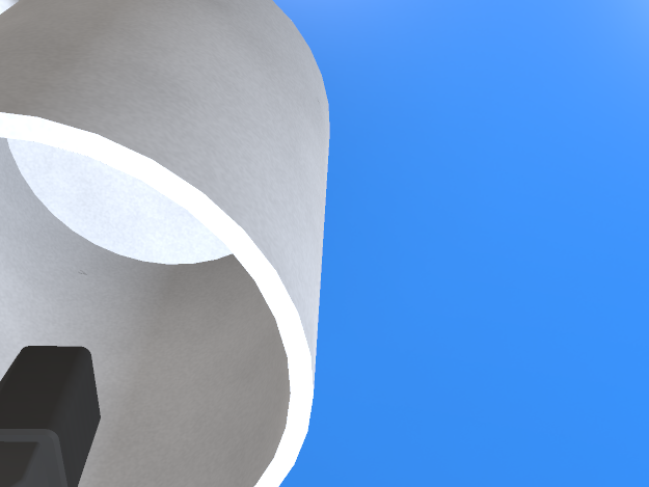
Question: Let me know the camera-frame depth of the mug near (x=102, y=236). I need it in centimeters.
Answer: 19.3 centimeters

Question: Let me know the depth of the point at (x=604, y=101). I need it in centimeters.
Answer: 17.6 centimeters

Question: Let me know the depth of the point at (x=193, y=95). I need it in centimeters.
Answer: 10.9 centimeters

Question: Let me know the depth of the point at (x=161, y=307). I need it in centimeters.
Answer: 18.0 centimeters

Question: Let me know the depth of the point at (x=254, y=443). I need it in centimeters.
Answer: 12.4 centimeters

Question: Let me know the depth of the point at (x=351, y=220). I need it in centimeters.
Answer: 19.3 centimeters

